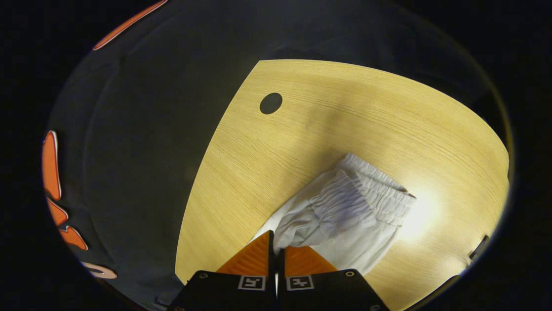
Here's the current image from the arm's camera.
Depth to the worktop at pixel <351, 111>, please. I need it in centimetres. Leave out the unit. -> 22.5
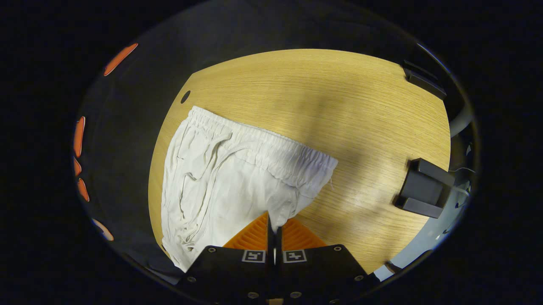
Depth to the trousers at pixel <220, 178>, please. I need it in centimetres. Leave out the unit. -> 18.8
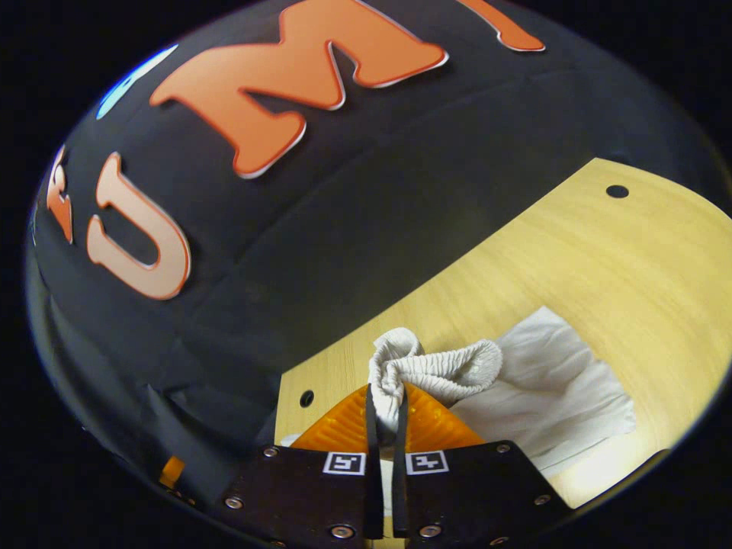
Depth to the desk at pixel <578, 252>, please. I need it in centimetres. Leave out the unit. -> 31.3
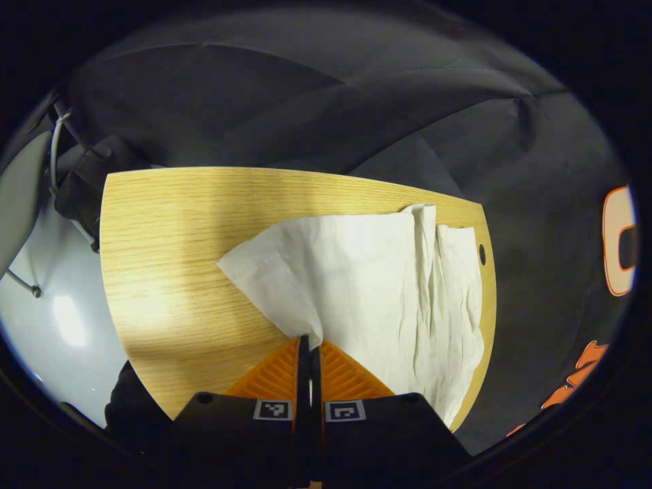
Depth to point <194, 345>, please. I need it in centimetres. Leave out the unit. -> 11.0
